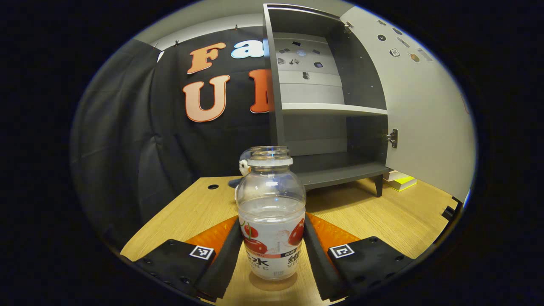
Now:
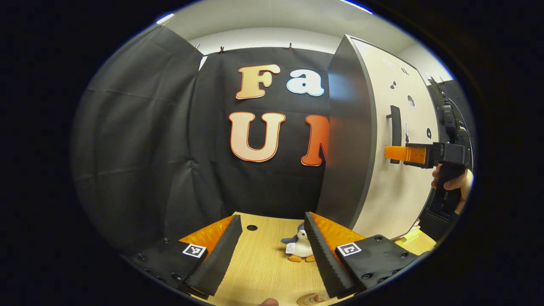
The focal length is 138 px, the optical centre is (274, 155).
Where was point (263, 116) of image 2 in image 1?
[211, 81]
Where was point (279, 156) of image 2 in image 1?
[229, 110]
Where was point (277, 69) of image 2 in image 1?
[222, 45]
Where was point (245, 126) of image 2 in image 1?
[196, 93]
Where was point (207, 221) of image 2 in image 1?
[176, 193]
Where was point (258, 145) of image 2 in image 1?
[209, 105]
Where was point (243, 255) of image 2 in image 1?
[199, 210]
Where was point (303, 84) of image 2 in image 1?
[246, 50]
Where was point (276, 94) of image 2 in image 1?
[221, 63]
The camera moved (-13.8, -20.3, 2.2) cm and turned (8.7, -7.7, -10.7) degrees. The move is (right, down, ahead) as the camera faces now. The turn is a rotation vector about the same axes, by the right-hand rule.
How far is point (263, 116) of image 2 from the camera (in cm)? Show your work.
Same point in image 1: (211, 81)
Lens distortion: too large to triangulate
Estimated depth ≈ 73.0 cm
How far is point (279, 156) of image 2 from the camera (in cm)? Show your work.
Same point in image 1: (229, 110)
Lens distortion: too large to triangulate
Estimated depth ≈ 73.5 cm
